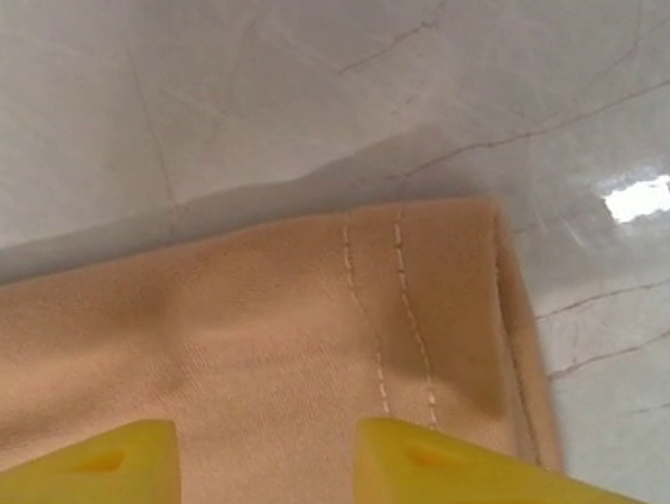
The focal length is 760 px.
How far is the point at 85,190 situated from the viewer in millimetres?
97

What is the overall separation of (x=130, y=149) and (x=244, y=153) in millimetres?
15

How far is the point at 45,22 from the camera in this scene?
0.085m

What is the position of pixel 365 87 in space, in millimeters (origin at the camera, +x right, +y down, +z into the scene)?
(4, -20, 90)

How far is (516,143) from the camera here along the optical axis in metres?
0.095

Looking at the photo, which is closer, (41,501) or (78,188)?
(41,501)

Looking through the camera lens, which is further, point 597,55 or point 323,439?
point 323,439

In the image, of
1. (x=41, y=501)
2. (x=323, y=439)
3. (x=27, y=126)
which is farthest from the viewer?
(x=323, y=439)

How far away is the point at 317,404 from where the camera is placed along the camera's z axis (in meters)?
0.113

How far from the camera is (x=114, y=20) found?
0.280 feet

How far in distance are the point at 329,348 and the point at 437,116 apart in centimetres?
3.6

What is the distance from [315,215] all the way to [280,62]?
0.069ft

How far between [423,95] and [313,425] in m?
0.052

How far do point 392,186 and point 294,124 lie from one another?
0.049 feet

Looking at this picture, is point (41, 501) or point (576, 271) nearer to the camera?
point (41, 501)

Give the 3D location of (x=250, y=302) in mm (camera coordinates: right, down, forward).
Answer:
(-12, 7, 104)

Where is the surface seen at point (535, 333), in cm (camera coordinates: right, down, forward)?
(2.7, 1.1, 10.9)

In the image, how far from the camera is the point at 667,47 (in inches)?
3.49

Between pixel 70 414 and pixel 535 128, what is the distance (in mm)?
77

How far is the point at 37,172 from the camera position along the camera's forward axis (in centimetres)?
9.6

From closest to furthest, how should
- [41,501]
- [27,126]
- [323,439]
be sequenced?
1. [41,501]
2. [27,126]
3. [323,439]

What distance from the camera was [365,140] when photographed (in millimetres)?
94

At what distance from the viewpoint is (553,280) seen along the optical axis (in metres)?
0.105
